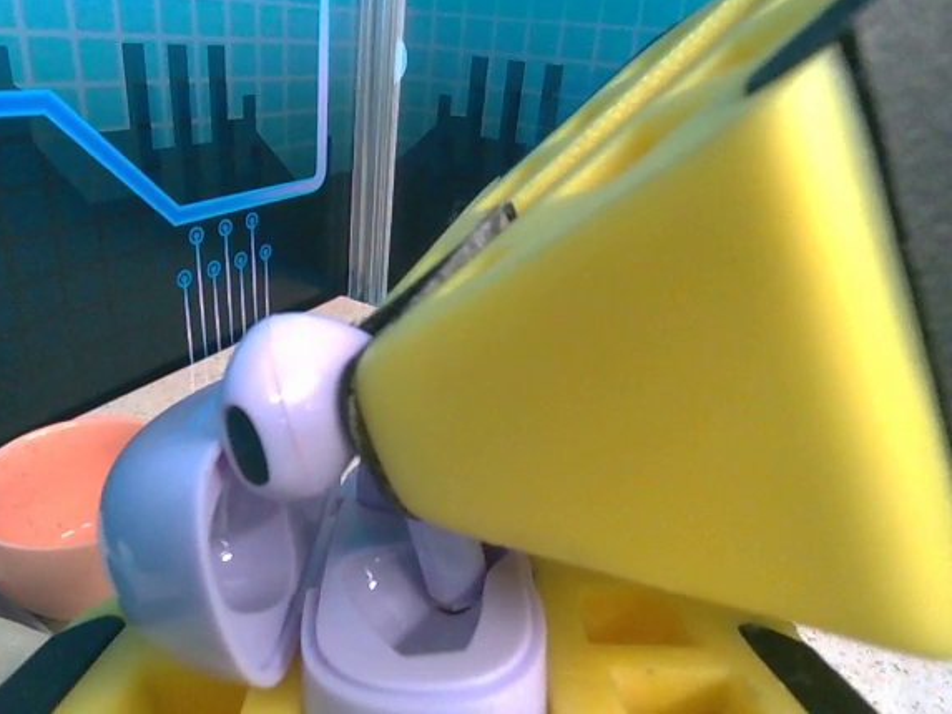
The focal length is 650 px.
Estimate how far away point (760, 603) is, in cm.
3.9
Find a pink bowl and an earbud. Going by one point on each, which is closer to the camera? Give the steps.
Pink bowl: pixel (30, 498), depth ~ 38.2 cm
Earbud: pixel (289, 449), depth ~ 4.9 cm
Comparison: 4.9 < 38.2
Closer to the camera: earbud
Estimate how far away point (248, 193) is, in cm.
66.2
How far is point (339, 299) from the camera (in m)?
0.819
